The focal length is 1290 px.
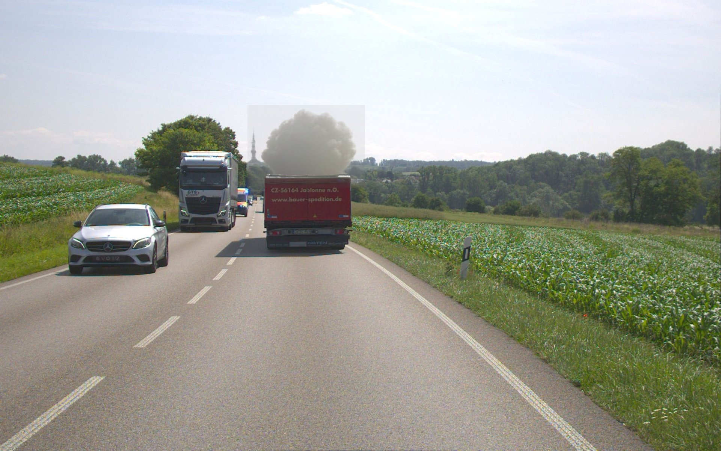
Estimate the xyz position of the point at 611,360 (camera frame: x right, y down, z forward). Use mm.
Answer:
(2310, 1265, 11713)

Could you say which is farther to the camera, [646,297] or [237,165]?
[237,165]

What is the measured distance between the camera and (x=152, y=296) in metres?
20.4

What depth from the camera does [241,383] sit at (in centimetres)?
1076

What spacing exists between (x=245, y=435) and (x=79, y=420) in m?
1.36

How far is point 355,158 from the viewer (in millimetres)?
36767

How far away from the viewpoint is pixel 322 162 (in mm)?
36705

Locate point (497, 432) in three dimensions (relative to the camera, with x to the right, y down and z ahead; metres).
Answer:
(0.93, 1.41, 8.62)

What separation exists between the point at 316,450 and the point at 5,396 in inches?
128

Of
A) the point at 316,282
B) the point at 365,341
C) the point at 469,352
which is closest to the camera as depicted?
the point at 469,352

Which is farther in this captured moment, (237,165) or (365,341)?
(237,165)

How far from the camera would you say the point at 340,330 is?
1517cm

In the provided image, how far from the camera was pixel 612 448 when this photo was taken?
8041 mm

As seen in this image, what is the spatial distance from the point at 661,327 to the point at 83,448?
13.1m

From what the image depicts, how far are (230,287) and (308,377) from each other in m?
11.5

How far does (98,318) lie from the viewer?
16665 mm

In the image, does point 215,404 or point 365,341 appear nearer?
point 215,404

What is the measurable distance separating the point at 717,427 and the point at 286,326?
26.8 feet

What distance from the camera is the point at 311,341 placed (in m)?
14.0

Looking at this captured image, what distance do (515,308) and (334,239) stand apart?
792 inches

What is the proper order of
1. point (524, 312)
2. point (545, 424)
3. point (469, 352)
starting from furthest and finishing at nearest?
point (524, 312)
point (469, 352)
point (545, 424)

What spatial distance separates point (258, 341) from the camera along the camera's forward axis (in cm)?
1402

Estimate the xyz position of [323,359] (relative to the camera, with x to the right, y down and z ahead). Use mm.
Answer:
(-330, 1317, 12275)
